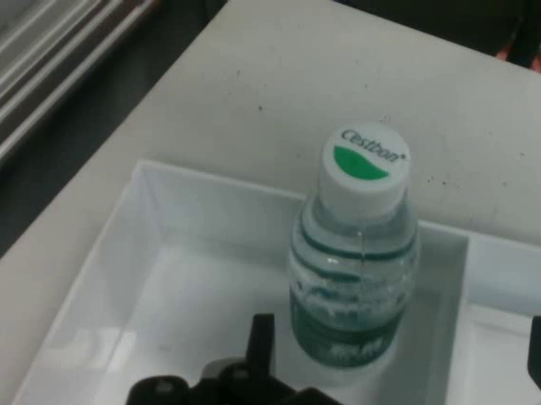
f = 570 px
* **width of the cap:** 35 mm.
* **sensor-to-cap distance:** 226 mm.
